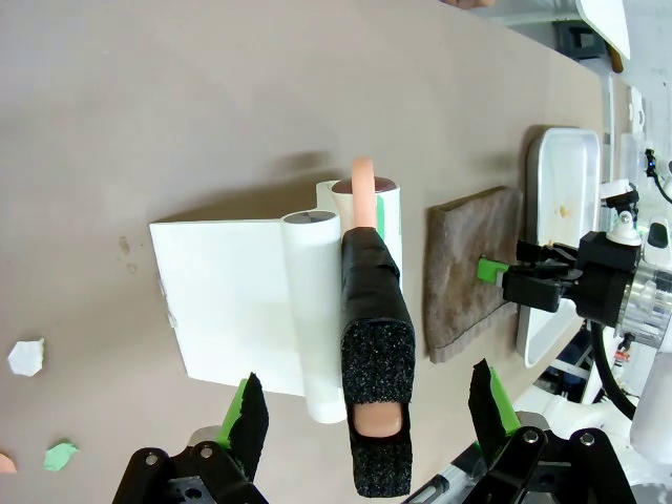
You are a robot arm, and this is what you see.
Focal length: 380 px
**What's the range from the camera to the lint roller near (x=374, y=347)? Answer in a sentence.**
The camera is 4.1 inches from the lint roller near (x=374, y=347).

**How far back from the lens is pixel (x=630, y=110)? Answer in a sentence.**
The camera is 57.2 inches from pixel (x=630, y=110).

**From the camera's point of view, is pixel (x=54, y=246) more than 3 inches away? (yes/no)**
yes

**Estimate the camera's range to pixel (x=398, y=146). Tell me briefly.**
11.6 inches or so.

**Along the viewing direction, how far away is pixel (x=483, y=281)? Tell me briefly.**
16.0 inches from the camera.

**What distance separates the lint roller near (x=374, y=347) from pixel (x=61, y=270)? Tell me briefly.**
approx 6.8 inches

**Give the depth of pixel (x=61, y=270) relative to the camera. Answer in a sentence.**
I'd say 6.5 inches.

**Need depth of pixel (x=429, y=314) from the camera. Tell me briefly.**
About 14.4 inches from the camera.

